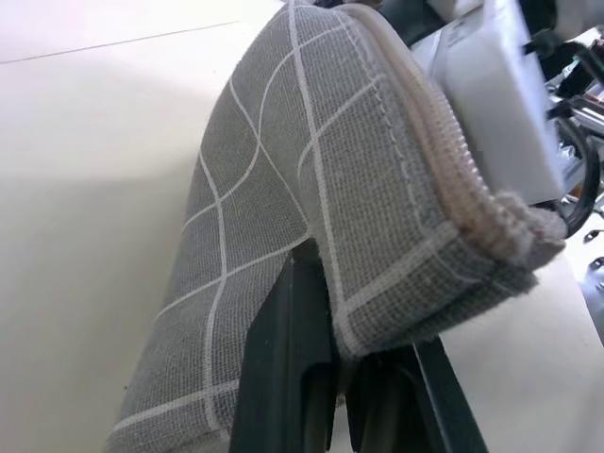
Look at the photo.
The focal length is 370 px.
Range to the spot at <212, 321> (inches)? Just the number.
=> 3.5
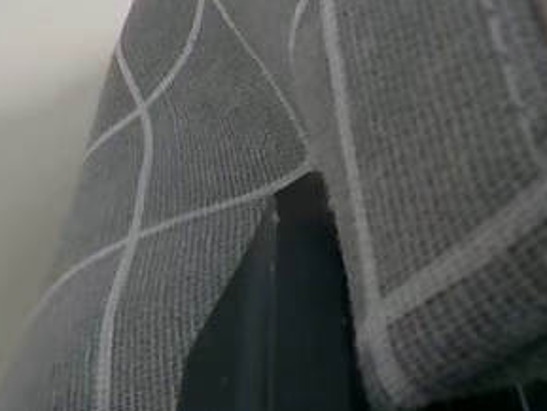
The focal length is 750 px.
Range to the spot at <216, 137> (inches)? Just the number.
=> 4.5
